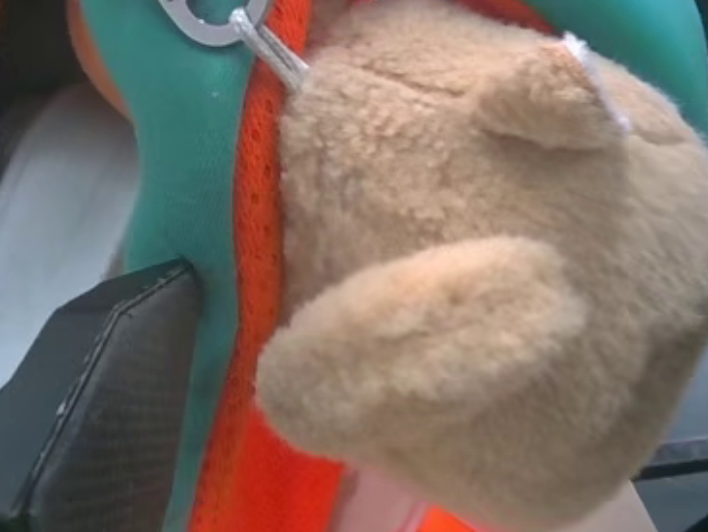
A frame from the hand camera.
Checking the spot at pixel column 196, row 60 against the spot at pixel column 101, row 349, the one with less depth is the spot at pixel column 101, row 349.
In terms of distance to the camera, between the beige plush toy at column 507, row 262 and the spot at pixel column 72, row 194 the larger belongs to the spot at pixel column 72, row 194.
A string stretched from the spot at pixel column 405, row 132 to the beige plush toy at column 507, row 262 would measure 2.2 cm.
The vector from the spot at pixel column 457, row 496 to the spot at pixel column 196, row 60 has a length of 6.1 cm.
